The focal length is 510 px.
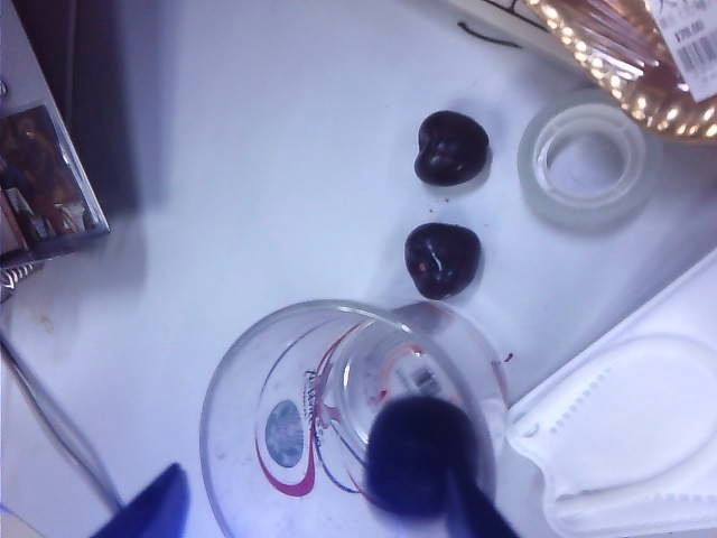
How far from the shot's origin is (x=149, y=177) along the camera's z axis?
262 mm

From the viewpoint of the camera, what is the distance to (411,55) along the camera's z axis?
8.44 inches

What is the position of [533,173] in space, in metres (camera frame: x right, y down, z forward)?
(0.062, -0.035, 0.188)

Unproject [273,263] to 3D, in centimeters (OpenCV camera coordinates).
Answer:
(-4.2, -0.2, 23.7)

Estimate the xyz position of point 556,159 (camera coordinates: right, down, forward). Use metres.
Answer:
(0.068, -0.038, 0.182)

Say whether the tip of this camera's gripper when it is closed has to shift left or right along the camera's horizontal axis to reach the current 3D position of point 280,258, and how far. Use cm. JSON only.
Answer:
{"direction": "left", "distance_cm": 3.0}

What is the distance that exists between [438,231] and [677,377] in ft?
0.31

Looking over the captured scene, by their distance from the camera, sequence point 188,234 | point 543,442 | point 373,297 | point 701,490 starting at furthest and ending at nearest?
point 188,234 → point 373,297 → point 543,442 → point 701,490

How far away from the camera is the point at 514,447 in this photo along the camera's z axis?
19.7cm

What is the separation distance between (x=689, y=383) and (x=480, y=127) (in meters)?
0.11

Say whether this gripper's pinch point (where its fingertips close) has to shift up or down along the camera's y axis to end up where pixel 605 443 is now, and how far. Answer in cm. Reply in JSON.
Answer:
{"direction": "down", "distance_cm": 2.4}

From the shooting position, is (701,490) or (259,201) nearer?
(701,490)

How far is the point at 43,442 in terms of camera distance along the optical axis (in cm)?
28.3

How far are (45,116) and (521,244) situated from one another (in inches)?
8.20

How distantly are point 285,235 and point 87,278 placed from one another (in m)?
0.12

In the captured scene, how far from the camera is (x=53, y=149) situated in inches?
8.90

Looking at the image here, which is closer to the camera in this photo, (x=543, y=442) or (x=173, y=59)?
(x=543, y=442)

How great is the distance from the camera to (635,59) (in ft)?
0.47

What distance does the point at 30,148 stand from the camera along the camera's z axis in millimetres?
225

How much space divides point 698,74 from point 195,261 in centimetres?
21.4

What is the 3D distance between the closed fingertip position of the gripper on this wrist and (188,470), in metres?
0.19

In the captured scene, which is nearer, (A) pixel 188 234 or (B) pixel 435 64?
(B) pixel 435 64

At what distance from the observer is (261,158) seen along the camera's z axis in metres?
0.24

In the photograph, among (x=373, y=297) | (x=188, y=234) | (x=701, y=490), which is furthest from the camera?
(x=188, y=234)

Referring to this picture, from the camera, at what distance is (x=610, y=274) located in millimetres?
187

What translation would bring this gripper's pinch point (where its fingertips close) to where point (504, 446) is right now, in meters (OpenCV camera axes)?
(0.063, 0.033, 0.103)

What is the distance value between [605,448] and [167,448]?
7.95 inches
